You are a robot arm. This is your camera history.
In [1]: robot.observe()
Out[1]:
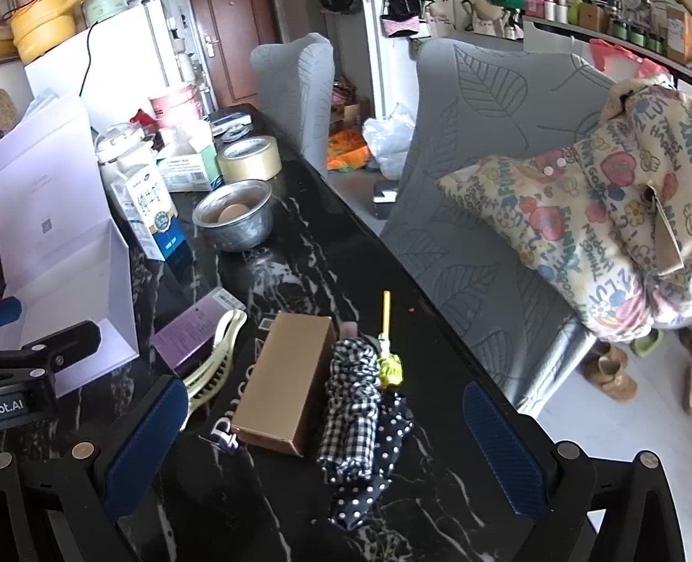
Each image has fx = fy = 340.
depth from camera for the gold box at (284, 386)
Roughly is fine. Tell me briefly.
The depth is 21cm.
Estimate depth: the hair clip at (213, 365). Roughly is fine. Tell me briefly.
The hair clip at (213, 365) sits about 25cm away.
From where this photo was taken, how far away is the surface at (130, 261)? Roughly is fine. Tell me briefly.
40cm.
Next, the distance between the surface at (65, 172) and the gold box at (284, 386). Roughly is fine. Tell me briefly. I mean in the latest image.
Around 48cm.
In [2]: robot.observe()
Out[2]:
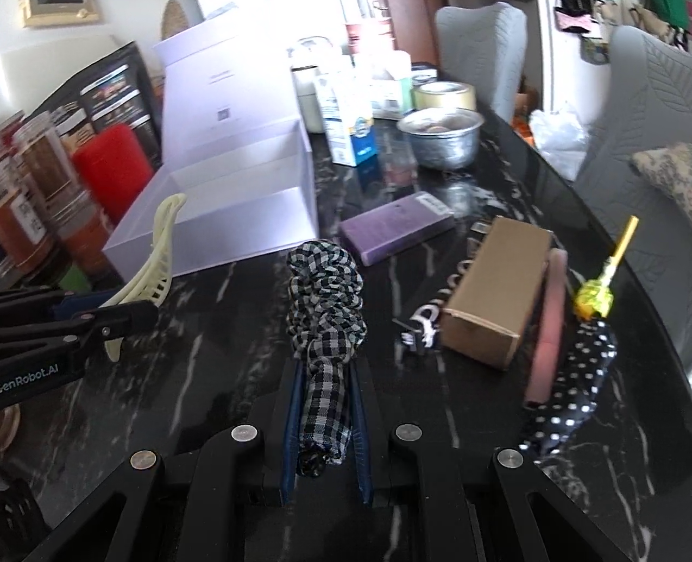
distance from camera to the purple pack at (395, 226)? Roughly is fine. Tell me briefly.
Around 27cm.
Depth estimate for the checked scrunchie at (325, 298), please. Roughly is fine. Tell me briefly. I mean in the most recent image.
I'd say 14cm.
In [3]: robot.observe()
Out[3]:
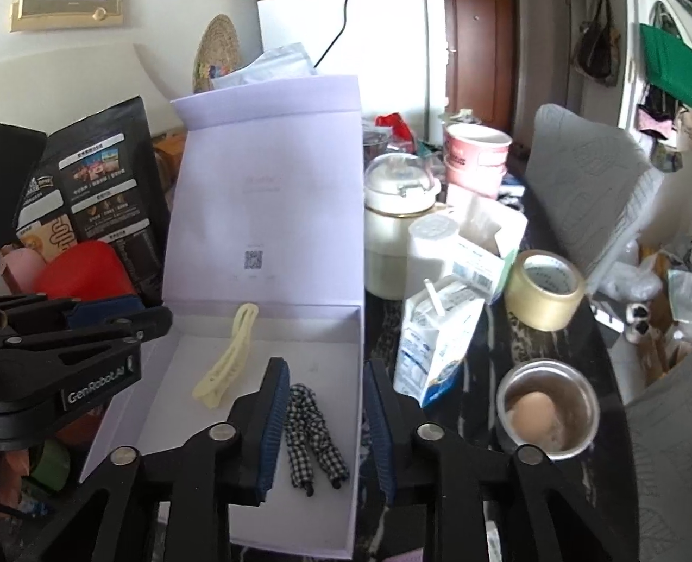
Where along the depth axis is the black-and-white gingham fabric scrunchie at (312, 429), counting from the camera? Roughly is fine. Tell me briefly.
Maybe 26cm.
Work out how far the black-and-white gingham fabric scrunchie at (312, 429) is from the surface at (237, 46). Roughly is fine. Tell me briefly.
73cm
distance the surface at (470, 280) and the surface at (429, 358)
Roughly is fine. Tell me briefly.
My estimate is 19cm.
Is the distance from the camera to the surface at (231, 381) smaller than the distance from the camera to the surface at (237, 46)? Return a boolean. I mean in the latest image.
True
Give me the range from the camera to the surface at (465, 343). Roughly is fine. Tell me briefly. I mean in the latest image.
The surface at (465, 343) sits about 26cm away.
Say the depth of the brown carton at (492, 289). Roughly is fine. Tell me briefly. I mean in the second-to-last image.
Somewhere near 18cm.
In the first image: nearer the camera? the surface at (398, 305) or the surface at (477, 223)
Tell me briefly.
I'd say the surface at (398, 305).
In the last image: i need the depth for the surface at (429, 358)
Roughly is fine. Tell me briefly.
Estimated at 24cm.
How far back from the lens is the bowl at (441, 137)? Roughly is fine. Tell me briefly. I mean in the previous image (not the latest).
31cm, roughly.
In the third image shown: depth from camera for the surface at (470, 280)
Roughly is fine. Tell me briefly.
It's roughly 40cm from the lens.
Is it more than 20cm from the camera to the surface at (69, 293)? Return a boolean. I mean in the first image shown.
True
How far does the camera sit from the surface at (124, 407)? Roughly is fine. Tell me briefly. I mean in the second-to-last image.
The surface at (124, 407) sits about 21cm away.
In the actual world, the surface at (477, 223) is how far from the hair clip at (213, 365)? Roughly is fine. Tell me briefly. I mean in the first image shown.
Close to 36cm.
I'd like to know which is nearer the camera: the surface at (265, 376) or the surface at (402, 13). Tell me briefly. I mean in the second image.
The surface at (265, 376), I think.
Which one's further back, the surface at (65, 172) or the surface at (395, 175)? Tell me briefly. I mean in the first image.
The surface at (395, 175) is the farther one.
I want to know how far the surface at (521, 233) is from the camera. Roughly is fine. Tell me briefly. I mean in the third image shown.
Estimated at 35cm.
